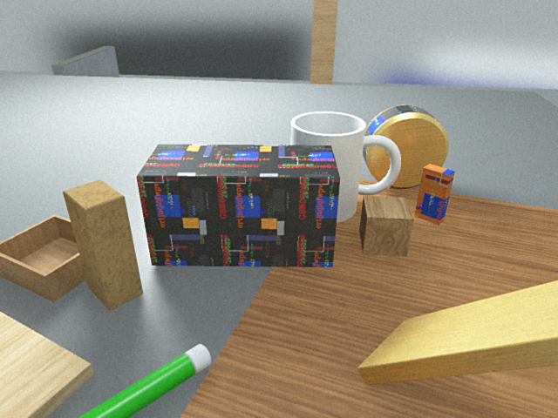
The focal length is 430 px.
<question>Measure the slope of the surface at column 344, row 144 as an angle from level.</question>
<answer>Approx. 90°.</answer>
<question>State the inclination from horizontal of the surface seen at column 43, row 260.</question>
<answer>Approx. 0°.</answer>
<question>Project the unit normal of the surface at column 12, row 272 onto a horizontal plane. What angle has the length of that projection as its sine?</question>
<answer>Approx. 90°.</answer>
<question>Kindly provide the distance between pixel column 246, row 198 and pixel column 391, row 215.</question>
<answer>Approx. 11.9 cm.</answer>
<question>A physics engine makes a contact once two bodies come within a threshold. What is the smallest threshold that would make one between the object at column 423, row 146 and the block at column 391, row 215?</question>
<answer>Approx. 8.2 cm.</answer>
